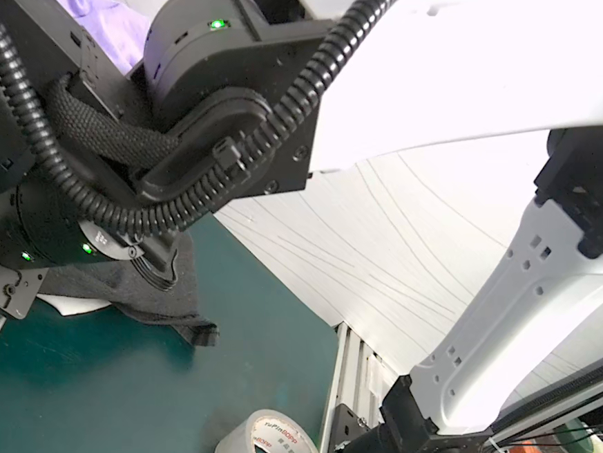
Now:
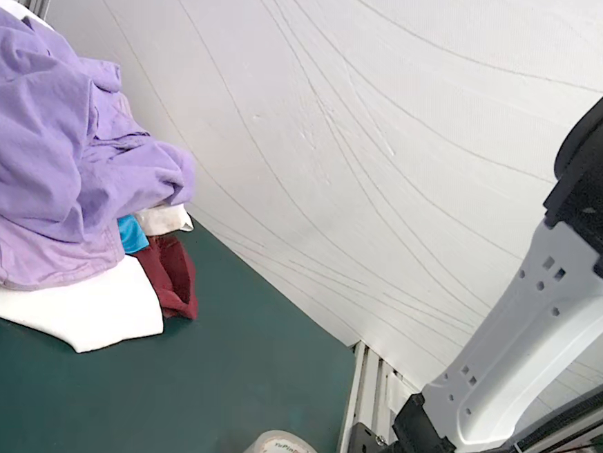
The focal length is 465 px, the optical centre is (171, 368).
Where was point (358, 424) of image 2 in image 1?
[340, 406]
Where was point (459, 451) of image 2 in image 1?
[442, 433]
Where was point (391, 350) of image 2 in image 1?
[373, 333]
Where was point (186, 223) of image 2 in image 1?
hidden
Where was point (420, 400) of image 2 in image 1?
[407, 381]
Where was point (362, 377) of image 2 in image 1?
[345, 358]
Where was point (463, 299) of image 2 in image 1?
[448, 284]
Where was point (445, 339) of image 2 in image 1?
[426, 324]
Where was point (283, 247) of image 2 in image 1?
[273, 222]
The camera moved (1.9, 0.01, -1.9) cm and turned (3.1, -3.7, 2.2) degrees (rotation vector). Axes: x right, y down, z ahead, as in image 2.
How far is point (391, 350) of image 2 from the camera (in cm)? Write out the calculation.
In image 1: (373, 333)
Lens distortion: small
With the camera's turn undone = (373, 333) rotated by (-3.1, 3.7, -2.2) degrees = (408, 349)
Shift in x = 408 - 391 = 17 px
Pixels from centre = 408 - 171 = 237 px
Depth = (focal length * move right - pixels from centre * move ahead) / shift = (465 * 1.9 - 237 * (-1.9)) / 17 = (883.5 - (-450.3)) / 17 = 1333.8 / 17 = 78.5 cm
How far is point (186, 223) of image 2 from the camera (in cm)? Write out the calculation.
In image 1: hidden, so can't triangulate
Depth by eye ≈ 67.0 cm
